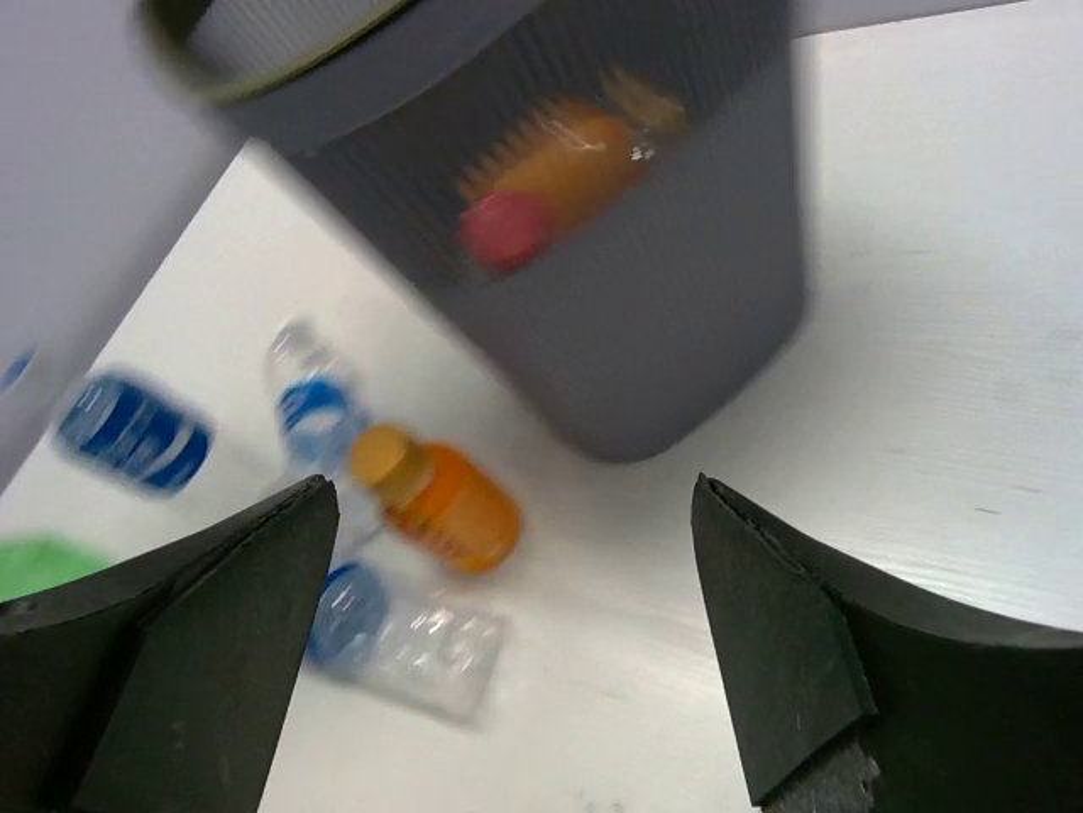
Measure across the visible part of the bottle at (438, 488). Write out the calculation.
Actual size ≈ 5.5 cm
Opposite edges: (406, 536), (462, 454)
Size in the image = sqrt((462 - 406)^2 + (536 - 454)^2) = 99 px
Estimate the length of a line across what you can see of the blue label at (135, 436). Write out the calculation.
Actual size ≈ 5.5 cm
Opposite edges: (116, 473), (157, 395)
Size in the image = sqrt((157 - 116)^2 + (473 - 395)^2) = 88 px
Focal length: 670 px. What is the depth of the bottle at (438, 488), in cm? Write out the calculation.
Depth = focal length * actual size / size in the image = 670 * 5.5 / 99 = 37.2 cm
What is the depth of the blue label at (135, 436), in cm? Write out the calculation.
Depth = focal length * actual size / size in the image = 670 * 5.5 / 88 = 41.9 cm
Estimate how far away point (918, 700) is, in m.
0.061
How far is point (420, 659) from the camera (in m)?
0.414
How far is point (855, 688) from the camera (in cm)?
7.3
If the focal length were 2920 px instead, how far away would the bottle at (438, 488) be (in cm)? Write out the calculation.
Depth = focal length * actual size / size in the image = 2920 * 5.5 / 99 = 162.2 cm
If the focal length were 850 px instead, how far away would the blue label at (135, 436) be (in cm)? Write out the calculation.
Depth = focal length * actual size / size in the image = 850 * 5.5 / 88 = 53.1 cm
